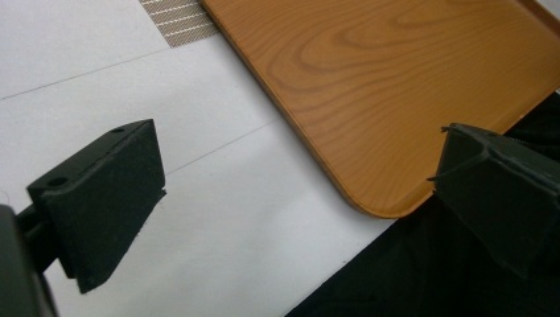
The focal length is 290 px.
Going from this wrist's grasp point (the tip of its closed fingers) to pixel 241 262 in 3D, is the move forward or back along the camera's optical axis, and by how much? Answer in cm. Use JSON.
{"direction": "forward", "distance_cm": 5.7}

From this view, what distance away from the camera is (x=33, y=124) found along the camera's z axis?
0.559 ft

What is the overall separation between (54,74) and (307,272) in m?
0.21

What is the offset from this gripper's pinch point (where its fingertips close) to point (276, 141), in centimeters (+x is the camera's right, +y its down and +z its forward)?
(-0.7, -0.7, 9.7)

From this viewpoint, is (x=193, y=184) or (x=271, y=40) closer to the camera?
(x=193, y=184)

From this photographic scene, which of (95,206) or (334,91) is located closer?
(95,206)

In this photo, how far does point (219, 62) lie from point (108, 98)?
0.271 feet

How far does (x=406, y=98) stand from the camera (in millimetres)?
246

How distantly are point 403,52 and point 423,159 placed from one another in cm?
11.2

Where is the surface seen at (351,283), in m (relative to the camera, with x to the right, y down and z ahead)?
(0.044, 0.076, 0.174)

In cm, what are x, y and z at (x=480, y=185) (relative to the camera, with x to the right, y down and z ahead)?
(5.0, 0.7, 7.1)

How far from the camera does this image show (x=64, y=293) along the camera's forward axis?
5.43 inches

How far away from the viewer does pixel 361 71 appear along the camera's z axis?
0.25 metres

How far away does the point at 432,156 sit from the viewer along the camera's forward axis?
22.7cm

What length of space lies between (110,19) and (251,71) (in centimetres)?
11.4

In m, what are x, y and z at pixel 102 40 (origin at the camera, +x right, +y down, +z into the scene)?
(-0.129, -0.086, 0.207)

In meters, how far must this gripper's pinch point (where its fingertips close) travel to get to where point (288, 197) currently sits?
0.09

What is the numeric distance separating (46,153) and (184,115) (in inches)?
3.19

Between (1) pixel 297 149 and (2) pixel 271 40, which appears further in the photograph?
(2) pixel 271 40

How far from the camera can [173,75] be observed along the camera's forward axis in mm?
208

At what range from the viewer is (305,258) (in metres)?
0.17

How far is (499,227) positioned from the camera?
0.215 ft

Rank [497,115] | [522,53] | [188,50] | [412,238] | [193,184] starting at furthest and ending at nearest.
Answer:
[522,53], [497,115], [188,50], [412,238], [193,184]

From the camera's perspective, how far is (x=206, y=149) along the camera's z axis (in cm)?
18.9

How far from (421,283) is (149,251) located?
17.4 centimetres

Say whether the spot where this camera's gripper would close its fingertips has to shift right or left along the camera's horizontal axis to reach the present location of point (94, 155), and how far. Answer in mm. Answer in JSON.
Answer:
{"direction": "left", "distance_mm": 48}

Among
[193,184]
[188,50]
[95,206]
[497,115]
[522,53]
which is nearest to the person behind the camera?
[95,206]
